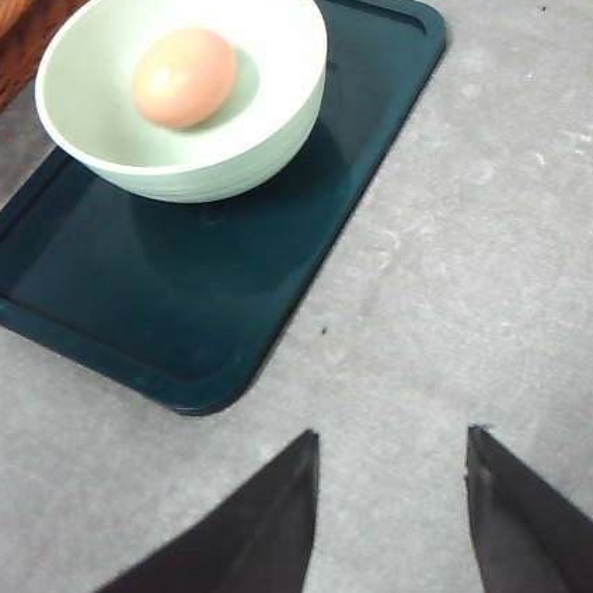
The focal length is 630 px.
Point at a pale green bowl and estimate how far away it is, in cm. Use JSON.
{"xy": [215, 159], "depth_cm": 26.2}
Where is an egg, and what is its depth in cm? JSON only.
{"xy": [184, 77], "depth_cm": 31.1}
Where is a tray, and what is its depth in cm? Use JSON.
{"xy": [168, 297], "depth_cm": 30.0}
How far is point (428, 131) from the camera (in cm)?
34.3
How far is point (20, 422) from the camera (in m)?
0.280
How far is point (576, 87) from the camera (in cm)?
35.1
